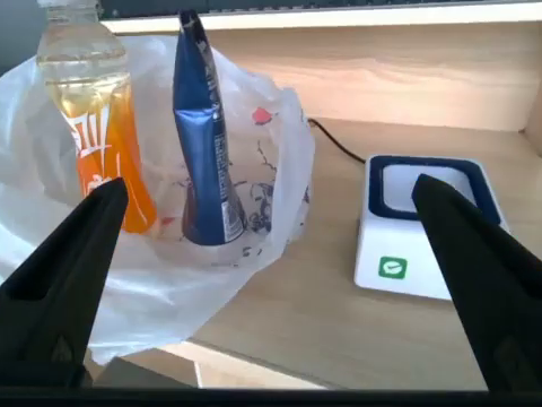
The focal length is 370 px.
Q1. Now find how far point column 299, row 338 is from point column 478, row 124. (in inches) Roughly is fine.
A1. Roughly 20in.

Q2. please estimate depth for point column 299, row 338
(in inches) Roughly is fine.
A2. Roughly 10in.

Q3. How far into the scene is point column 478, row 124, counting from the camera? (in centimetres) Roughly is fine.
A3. Roughly 60cm.

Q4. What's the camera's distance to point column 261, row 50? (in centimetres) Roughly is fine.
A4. Roughly 64cm.

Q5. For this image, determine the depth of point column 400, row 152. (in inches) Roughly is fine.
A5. Roughly 21in.

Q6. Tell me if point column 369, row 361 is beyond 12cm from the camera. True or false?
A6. True.

